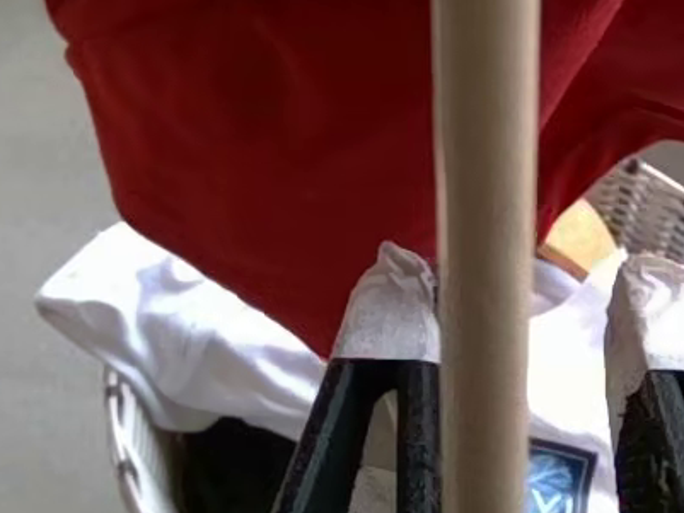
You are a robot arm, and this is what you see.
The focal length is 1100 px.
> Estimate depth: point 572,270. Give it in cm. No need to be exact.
58 cm
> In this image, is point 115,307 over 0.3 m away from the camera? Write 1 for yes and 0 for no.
1
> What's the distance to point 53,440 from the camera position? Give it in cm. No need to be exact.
87 cm
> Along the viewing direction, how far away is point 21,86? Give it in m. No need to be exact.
1.08 m
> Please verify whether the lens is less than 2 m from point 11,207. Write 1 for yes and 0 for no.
1
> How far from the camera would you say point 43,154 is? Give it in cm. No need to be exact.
103 cm
